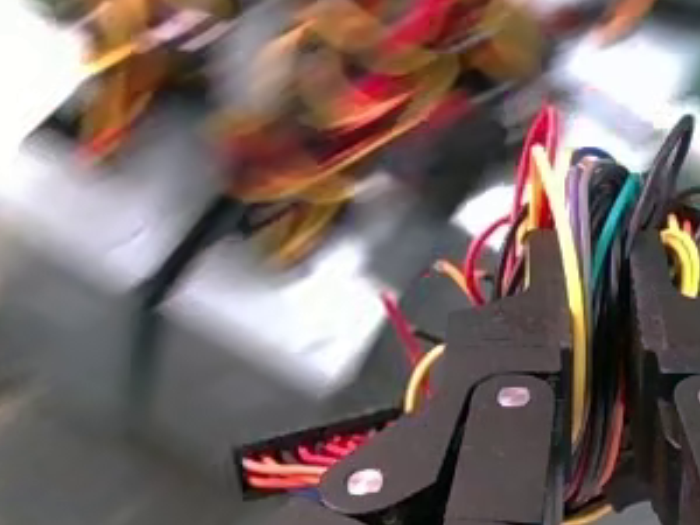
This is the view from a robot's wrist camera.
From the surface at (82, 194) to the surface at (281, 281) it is 0.07 m.
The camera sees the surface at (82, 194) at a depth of 0.33 m.
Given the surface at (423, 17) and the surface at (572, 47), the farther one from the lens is the surface at (572, 47).
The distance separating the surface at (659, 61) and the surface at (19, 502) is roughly 0.31 m.
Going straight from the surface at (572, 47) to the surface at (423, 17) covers 0.09 m.
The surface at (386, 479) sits 0.10 m from the camera.
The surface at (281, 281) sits 0.34 m from the camera.
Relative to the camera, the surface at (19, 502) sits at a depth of 0.42 m.
